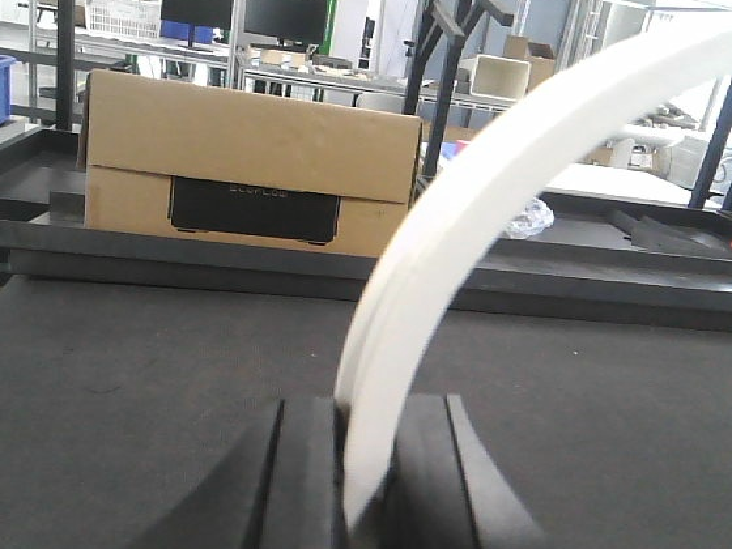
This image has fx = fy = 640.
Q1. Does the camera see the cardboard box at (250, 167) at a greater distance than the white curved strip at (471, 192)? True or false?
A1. True.

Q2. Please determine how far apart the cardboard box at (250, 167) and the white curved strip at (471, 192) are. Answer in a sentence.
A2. The estimated distance from the white curved strip at (471, 192) to the cardboard box at (250, 167) is 83.8 cm.

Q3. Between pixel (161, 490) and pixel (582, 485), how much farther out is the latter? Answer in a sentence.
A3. Pixel (582, 485) is more remote from the camera than pixel (161, 490) by 11.2 cm.

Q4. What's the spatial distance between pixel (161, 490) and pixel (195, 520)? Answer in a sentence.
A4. The distance from pixel (161, 490) to pixel (195, 520) is 54.1 cm.

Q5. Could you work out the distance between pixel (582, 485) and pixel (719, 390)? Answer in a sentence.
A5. The 3D distance between pixel (582, 485) and pixel (719, 390) comes to 36.6 cm.

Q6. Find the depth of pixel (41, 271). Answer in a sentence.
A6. In this image, the depth of pixel (41, 271) is roughly 87.3 cm.

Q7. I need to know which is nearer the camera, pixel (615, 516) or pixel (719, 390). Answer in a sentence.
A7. Between pixel (719, 390) and pixel (615, 516), the nearer to the camera turns out to be pixel (615, 516).

